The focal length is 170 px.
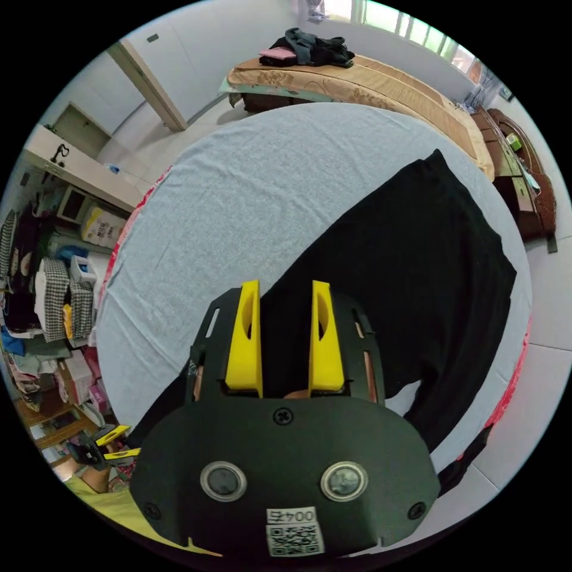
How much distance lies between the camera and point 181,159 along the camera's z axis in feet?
0.72

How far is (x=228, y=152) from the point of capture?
0.22 meters

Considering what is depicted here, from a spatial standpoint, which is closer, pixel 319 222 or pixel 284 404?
pixel 284 404

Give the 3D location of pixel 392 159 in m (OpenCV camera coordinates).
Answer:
(0.188, -0.234, 0.206)

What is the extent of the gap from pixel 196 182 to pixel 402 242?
0.33 metres

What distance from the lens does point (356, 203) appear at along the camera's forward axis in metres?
0.21

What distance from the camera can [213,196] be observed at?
21.5cm

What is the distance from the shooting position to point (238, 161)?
0.21m

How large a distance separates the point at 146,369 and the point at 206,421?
0.30 meters

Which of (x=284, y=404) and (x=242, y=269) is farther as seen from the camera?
(x=242, y=269)

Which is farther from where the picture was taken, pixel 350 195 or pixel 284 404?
pixel 350 195

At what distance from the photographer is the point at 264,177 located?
0.21 metres

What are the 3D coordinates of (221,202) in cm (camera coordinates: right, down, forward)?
(-9.7, -12.9, 21.4)

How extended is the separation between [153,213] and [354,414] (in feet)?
1.19

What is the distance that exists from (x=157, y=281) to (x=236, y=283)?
13.8 cm

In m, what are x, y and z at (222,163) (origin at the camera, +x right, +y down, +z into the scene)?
(-0.107, -0.210, 0.216)

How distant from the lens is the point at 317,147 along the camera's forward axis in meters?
0.21

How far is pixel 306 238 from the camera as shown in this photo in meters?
0.21

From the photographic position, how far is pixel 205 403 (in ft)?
0.16

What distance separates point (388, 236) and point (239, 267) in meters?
0.21

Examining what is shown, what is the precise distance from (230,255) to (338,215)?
15.6 centimetres
